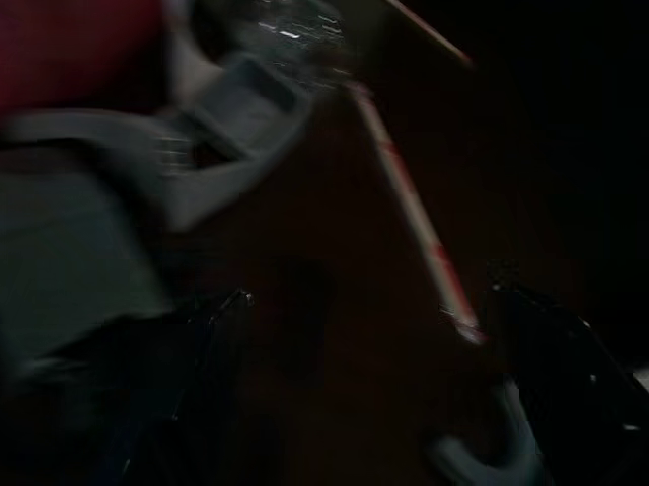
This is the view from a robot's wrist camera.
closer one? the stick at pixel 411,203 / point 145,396 point 145,396
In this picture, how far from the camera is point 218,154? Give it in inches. 7.8 inches
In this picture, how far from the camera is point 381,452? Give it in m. 0.162 metres
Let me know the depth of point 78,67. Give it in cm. 16.5 centimetres
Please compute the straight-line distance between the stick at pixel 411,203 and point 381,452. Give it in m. 0.166 metres
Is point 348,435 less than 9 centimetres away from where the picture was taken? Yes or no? no
